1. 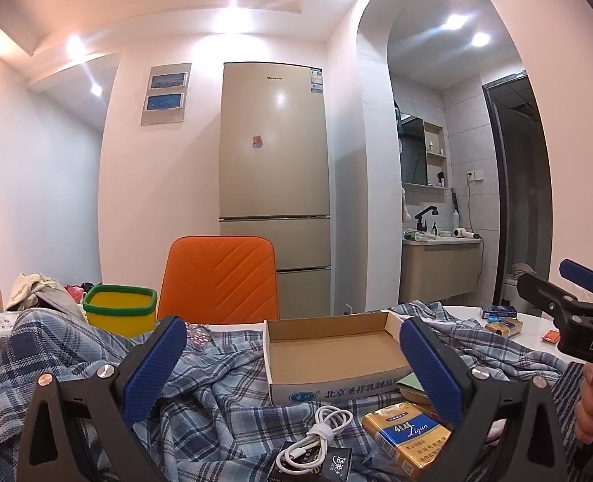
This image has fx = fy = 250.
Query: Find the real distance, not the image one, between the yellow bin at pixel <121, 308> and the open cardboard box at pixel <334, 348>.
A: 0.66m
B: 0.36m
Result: B
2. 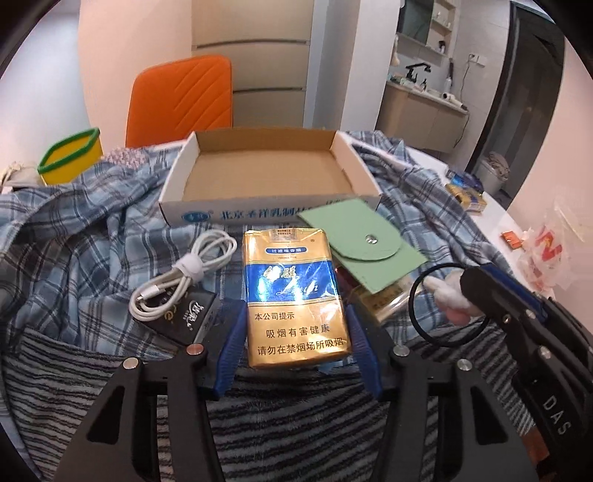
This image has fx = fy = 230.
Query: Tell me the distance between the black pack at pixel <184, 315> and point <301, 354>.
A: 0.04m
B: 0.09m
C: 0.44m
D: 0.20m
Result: B
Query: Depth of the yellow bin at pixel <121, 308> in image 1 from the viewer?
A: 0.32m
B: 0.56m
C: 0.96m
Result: A
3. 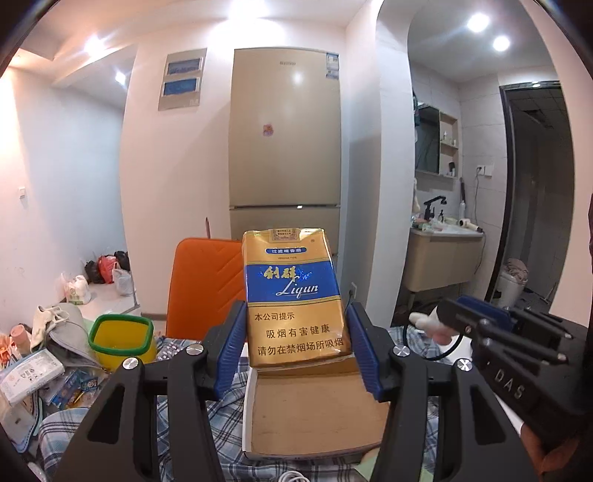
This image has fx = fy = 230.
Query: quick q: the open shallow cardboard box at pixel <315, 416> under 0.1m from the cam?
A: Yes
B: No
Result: B
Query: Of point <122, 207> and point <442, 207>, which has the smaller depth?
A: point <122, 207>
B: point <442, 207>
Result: A
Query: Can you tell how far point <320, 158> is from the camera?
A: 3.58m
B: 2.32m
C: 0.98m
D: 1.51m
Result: C
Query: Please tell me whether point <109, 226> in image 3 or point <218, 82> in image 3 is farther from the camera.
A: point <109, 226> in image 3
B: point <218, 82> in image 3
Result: A
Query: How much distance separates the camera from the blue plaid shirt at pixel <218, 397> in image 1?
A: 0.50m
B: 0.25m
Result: B
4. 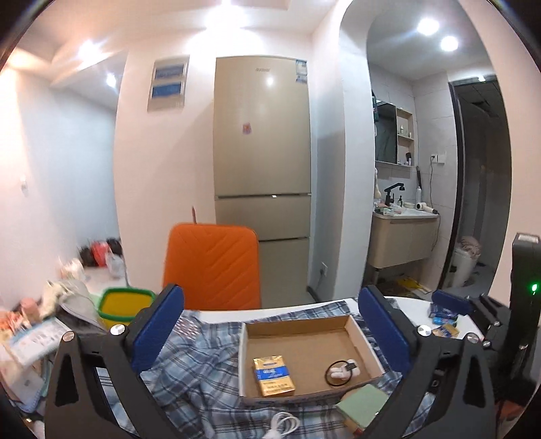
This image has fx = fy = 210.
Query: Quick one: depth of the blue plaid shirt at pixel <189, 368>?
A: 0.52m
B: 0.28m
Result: B
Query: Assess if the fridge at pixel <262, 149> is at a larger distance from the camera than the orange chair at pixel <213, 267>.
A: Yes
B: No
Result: A
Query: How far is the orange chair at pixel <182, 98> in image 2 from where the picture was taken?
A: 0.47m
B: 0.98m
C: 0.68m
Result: A
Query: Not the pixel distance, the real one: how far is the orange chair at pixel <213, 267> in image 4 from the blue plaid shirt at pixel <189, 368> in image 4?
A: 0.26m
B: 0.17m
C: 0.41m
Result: C
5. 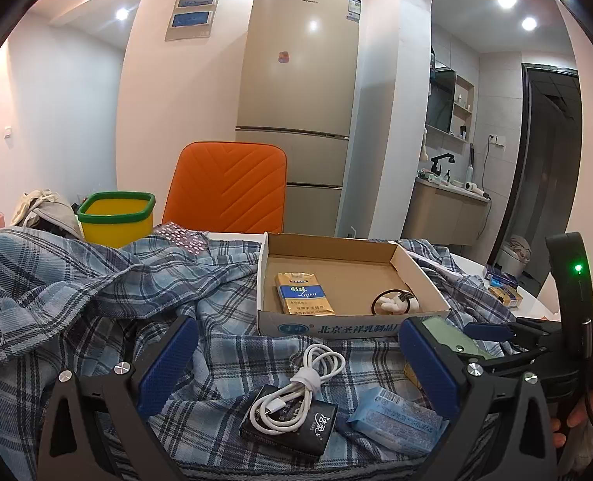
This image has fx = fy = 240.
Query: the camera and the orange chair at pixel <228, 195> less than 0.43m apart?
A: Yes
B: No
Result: B
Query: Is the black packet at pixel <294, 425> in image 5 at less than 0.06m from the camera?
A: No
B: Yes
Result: A
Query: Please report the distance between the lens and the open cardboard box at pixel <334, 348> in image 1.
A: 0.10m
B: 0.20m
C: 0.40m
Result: C
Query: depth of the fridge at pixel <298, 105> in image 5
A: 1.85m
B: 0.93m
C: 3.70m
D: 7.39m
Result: B
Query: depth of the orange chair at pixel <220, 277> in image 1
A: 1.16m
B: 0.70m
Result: B
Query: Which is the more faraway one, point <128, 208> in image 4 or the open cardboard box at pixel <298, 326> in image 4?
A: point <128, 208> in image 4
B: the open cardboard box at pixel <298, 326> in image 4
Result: A
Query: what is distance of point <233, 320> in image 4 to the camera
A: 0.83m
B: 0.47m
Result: B
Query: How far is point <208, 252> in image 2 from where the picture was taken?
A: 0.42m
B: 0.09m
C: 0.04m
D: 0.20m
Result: D
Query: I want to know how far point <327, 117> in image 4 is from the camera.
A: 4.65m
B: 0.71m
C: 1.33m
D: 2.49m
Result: C
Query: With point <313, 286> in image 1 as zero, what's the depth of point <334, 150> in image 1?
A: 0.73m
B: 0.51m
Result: B
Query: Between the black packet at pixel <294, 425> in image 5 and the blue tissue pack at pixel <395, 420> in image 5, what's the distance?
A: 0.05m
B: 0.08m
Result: B
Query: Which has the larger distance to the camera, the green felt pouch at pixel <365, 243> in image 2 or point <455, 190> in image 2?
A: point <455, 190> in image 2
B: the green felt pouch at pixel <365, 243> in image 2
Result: A
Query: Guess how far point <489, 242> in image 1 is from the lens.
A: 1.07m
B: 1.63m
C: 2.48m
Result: B
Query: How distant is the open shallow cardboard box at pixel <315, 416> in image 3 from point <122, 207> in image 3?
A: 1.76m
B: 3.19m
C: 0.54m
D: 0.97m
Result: A
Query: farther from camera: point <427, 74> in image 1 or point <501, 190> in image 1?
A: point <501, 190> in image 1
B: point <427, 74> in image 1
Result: B
